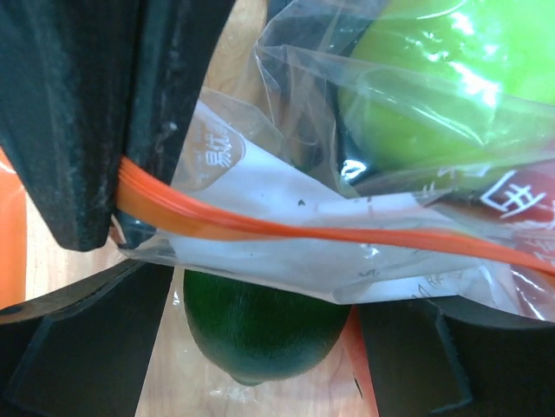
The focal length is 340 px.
Prompt: What's the straight distance from the lime green fruit at x=451, y=77 over to the dark green fruit at x=261, y=326? [millimetres] Roughly is fine.
Response: Approximately 101 mm.

Prompt: 100 mm — is the strip at x=346, y=233 closer than that to the camera?
Response: Yes.

Prompt: How far into the scene is the spot at pixel x=127, y=286, counting from the camera? [millimetres] Roughly is fine.
Response: Approximately 103 mm.

